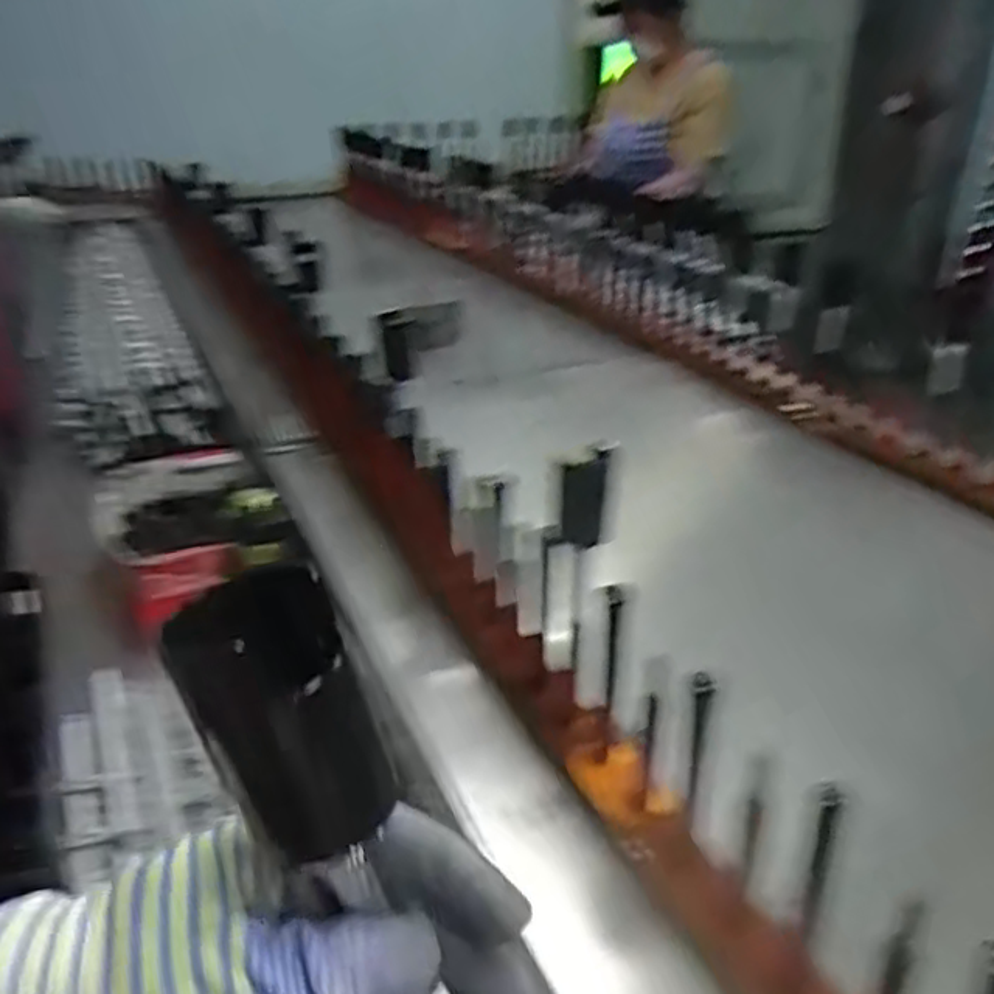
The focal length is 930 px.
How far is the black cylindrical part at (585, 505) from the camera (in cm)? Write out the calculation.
Opposite edges: (595, 448), (583, 549)
Physical size ≈ 7.0 cm
Size in the image = √((595 − 583)² + (549 − 448)²) = 102 px
Depth = focal length × physical size / size in the image = 930 × 7.0 / 102 = 63.8 cm
